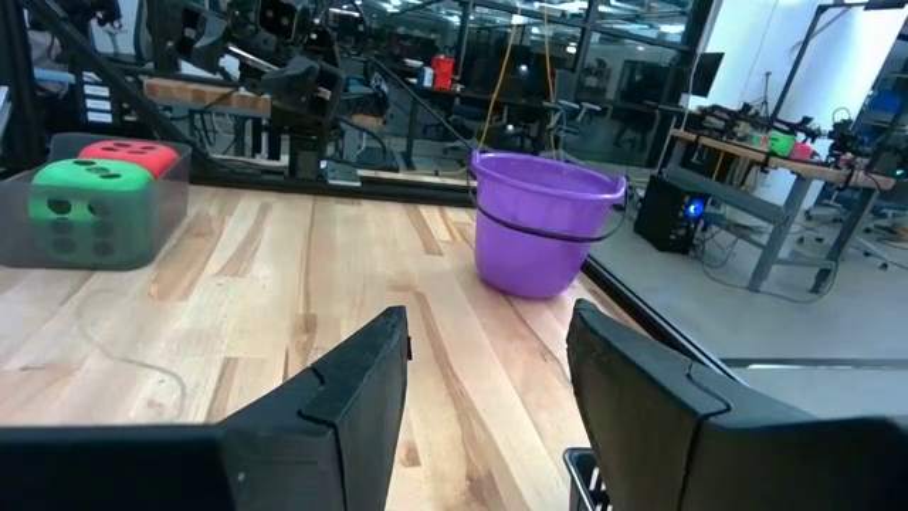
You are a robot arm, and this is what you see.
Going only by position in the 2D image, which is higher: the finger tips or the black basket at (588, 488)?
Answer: the finger tips
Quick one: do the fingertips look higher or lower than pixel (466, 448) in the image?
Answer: higher
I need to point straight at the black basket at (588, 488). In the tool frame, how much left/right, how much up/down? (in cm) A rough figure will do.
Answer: 6 centimetres right; 14 centimetres down
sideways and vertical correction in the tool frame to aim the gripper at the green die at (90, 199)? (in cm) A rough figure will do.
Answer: 32 centimetres left; 4 centimetres down
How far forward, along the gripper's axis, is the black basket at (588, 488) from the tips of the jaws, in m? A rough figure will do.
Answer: around 0.08 metres
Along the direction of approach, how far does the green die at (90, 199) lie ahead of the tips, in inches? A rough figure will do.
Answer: around 11 inches
